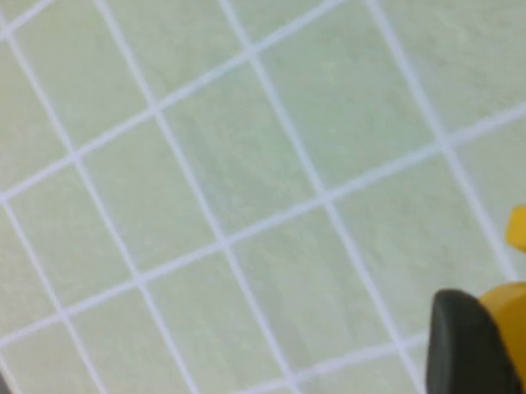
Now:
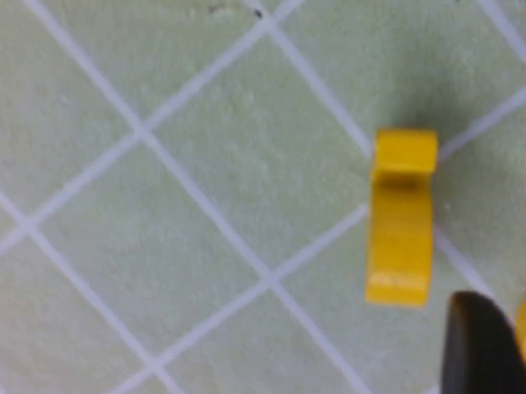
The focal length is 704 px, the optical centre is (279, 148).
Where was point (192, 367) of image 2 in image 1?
[356, 207]
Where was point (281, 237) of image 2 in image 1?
[465, 106]
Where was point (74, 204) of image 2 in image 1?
[292, 40]
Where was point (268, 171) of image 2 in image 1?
[469, 41]
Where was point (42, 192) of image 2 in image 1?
[270, 25]
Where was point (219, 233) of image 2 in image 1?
[409, 91]
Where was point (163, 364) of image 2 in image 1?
[332, 198]
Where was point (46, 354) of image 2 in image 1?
[240, 167]
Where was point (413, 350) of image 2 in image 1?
out of view
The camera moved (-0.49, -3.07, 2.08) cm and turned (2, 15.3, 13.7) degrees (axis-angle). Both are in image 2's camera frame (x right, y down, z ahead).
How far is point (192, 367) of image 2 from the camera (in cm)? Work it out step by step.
Match in image 1: (356, 207)
Lens distortion: small
With the camera's turn undone = (356, 207) rotated by (-2, -15.3, -13.7) degrees = (183, 235)
Disparity in y = 235 - 367 = -132 px
Pixels from centre = 235 - 148 = 87 px
Depth = (focal length * move down - pixels from centre * move ahead) / disparity = (704 * (-3.07) - 87 * 2.08) / (-132) = (-2161.28 - 180.96) / (-132) = -2342.24 / (-132) = 17.7 cm
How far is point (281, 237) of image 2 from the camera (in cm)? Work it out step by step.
Match in image 1: (465, 106)
Lens distortion: small
With the camera's turn undone = (465, 106) rotated by (-2, -15.3, -13.7) degrees = (263, 112)
Disparity in y = 112 - 237 = -125 px
Pixels from centre = 112 - 148 = -36 px
Depth = (focal length * move down - pixels from centre * move ahead) / disparity = (704 * (-3.07) - (-36) * 2.08) / (-125) = (-2161.28 - (-74.88)) / (-125) = -2086.4 / (-125) = 16.7 cm
